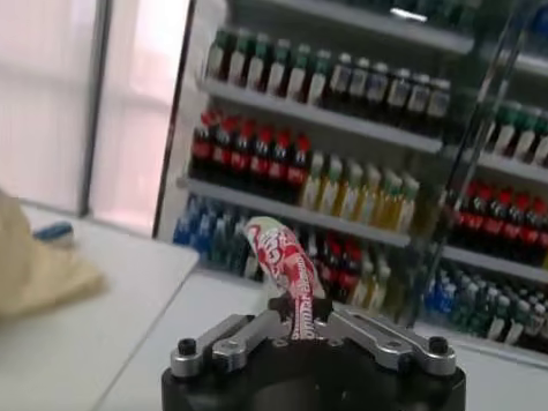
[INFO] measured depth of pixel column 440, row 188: 130 centimetres
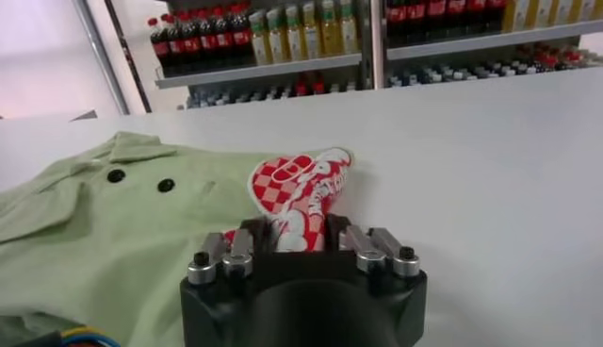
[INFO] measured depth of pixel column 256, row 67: 127 centimetres
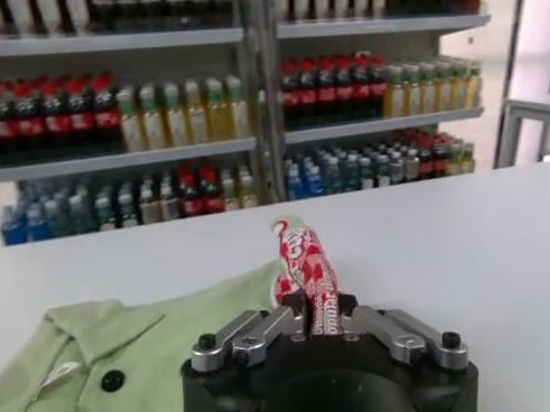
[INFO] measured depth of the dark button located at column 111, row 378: 28 centimetres
